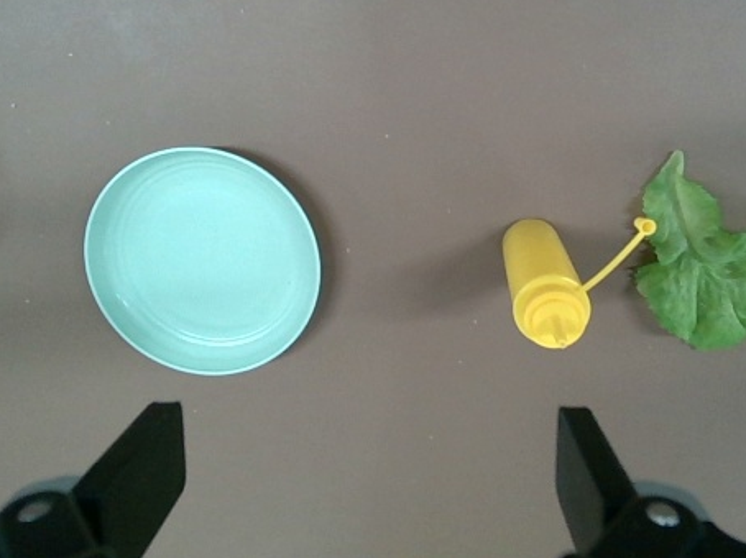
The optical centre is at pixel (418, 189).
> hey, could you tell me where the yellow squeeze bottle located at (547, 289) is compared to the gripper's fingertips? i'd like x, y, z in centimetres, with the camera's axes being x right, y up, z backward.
(9.0, -0.1, -22.3)
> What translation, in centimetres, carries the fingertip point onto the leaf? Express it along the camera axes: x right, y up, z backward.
(25.4, -1.5, -35.3)
